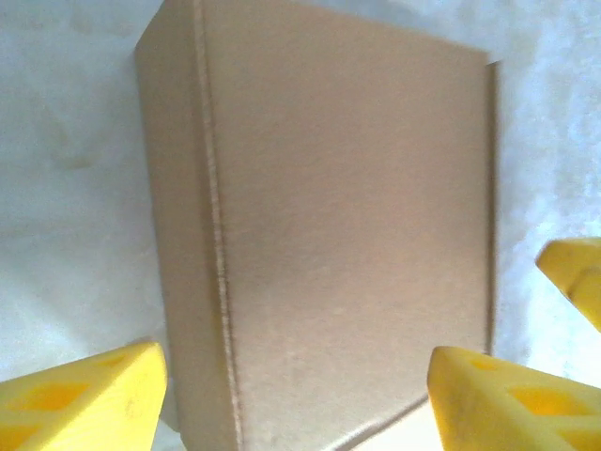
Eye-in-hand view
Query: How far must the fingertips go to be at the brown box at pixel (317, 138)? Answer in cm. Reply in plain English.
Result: Distance from the fingertips to the brown box: 6.5 centimeters.
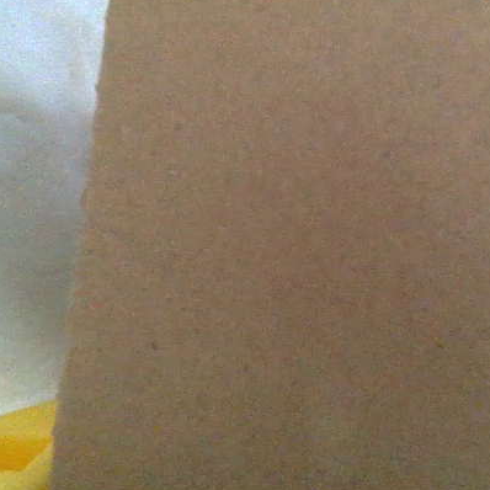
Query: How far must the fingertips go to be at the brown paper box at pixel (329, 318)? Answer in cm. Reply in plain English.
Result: Distance from the fingertips to the brown paper box: 5.2 centimeters.
